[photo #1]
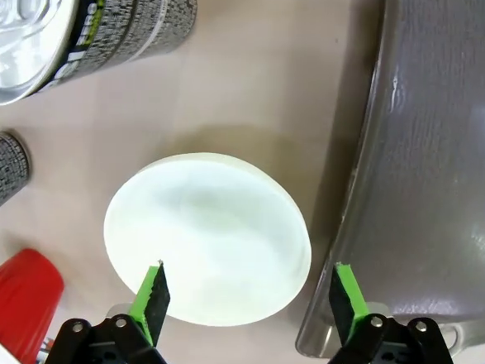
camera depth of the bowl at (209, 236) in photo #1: 14.7 centimeters.
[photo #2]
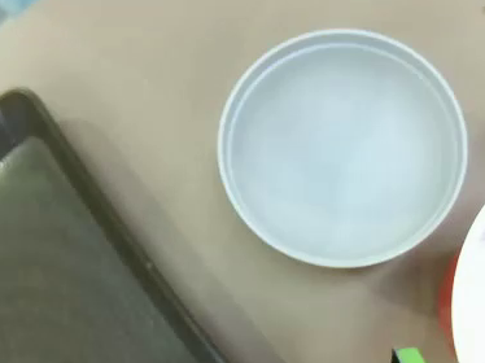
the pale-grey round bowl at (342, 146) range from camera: 25.0 centimeters.
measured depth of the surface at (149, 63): 28.4 centimeters.
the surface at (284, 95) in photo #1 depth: 15.8 centimeters.
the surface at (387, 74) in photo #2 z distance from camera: 22.1 centimeters.
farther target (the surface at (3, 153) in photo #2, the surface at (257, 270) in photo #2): The surface at (3, 153) in photo #2.
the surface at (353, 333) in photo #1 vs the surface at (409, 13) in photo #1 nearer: The surface at (353, 333) in photo #1.
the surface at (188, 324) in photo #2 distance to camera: 21.4 centimeters.
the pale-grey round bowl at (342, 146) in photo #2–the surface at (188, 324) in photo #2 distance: 12.2 centimeters.
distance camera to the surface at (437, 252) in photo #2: 22.9 centimeters.
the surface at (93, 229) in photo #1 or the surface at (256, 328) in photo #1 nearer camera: The surface at (93, 229) in photo #1.
